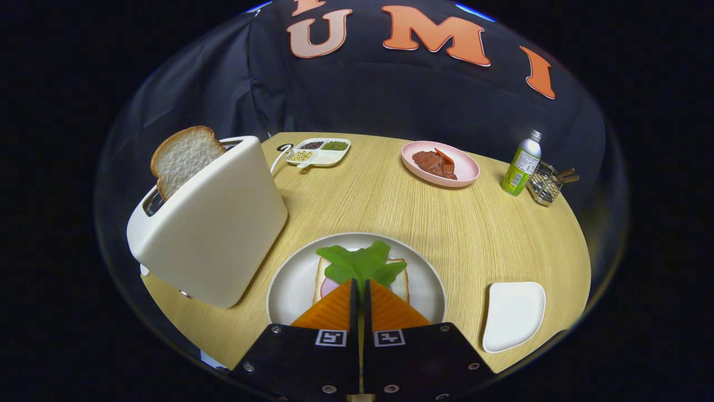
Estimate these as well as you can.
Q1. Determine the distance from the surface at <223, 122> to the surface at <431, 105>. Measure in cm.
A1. About 86.1 centimeters.

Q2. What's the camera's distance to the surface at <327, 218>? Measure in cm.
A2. About 29.1 centimeters.

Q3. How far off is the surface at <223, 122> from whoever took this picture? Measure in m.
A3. About 0.554 meters.

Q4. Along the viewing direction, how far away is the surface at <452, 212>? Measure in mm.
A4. About 307 millimeters.

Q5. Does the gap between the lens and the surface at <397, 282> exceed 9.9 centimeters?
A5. Yes.

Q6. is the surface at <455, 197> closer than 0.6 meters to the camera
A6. Yes.

